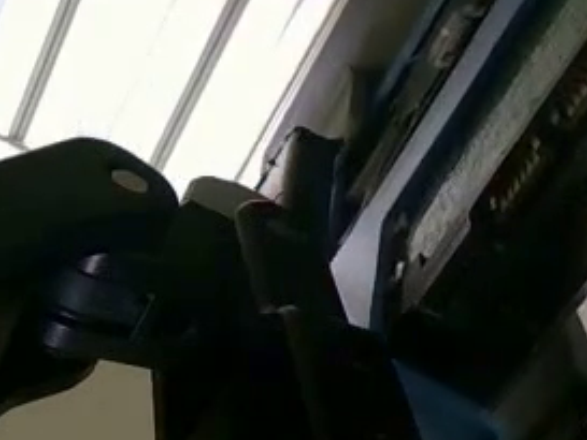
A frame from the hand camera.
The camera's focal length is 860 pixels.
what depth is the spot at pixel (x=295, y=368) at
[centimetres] 9
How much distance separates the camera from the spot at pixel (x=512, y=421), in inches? 4
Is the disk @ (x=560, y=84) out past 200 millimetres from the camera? No.
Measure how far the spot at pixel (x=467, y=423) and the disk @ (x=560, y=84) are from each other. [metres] 0.04
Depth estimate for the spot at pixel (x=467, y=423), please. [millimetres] 107
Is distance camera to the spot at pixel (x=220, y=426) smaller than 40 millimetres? No.
